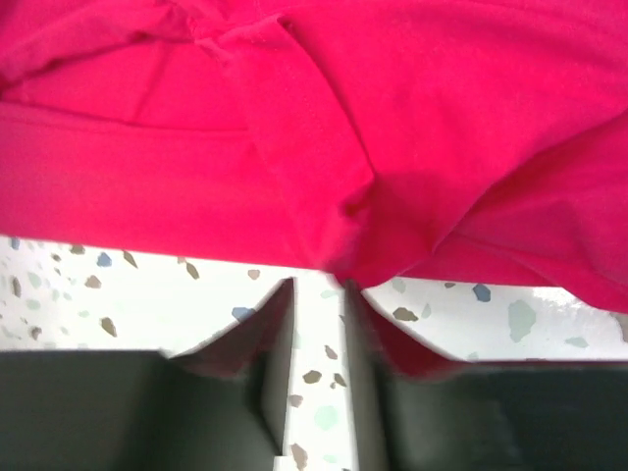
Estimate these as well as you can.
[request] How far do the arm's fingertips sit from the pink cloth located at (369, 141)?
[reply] 3.0 inches.
